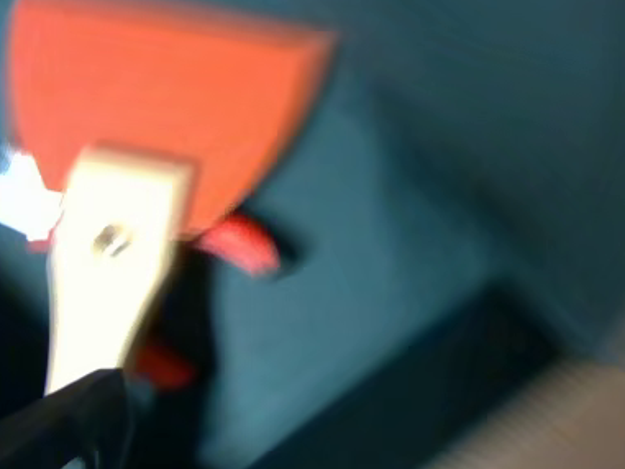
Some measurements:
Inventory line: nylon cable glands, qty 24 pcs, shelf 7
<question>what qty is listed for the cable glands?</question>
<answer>24 pcs</answer>
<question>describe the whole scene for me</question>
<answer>A tool with a wide orange-red blade and a cream-coloured handle is on the left, with a dark gripper part at the lower left corner. Small red items and a bright white patch show around it. The rest is mostly a dark blue-grey surface, with a black band and a brownish area towards the lower right.</answer>
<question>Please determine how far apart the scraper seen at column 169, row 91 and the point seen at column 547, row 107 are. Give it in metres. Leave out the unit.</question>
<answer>0.132</answer>
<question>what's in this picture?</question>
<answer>A blurry close-up of a tool with a flat orange-red blade and a pale handle, over a dark blue-grey surface.</answer>
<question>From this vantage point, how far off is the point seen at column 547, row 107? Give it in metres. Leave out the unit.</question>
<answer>0.185</answer>
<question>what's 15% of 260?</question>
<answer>39</answer>
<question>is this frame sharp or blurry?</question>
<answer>Blurry</answer>
